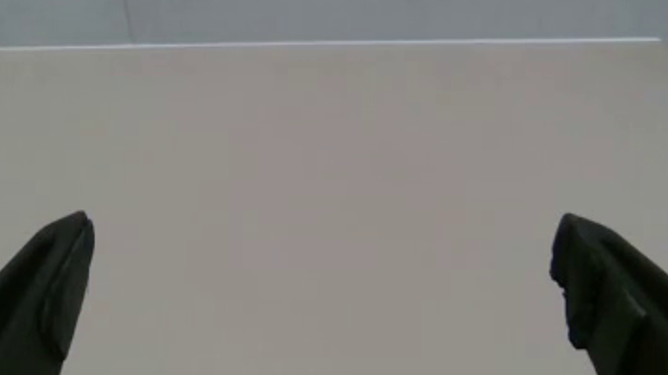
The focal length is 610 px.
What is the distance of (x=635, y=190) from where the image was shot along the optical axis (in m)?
0.44

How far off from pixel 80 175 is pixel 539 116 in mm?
359

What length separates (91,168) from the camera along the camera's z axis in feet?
1.42

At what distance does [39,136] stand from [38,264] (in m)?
0.41

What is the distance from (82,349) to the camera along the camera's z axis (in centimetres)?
31.1

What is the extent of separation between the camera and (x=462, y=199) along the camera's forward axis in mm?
424

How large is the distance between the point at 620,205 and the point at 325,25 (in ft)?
1.35

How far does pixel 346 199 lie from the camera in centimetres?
41.8

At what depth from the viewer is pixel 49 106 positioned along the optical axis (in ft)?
1.62

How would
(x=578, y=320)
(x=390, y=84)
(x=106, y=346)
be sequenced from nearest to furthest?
(x=578, y=320) → (x=106, y=346) → (x=390, y=84)

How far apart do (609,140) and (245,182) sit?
0.924 ft

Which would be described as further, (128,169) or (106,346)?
(128,169)

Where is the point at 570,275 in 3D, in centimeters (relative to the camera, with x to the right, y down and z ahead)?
(4.4, 1.7, 11.7)

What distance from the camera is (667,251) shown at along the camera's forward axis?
0.40 metres

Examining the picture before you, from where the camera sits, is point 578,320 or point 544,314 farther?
point 544,314

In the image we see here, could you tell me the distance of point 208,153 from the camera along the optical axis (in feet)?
1.49

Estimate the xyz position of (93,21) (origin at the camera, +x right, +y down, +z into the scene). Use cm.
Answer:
(-28.2, -19.4, 70.7)

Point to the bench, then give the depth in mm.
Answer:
[325,136], 474 mm
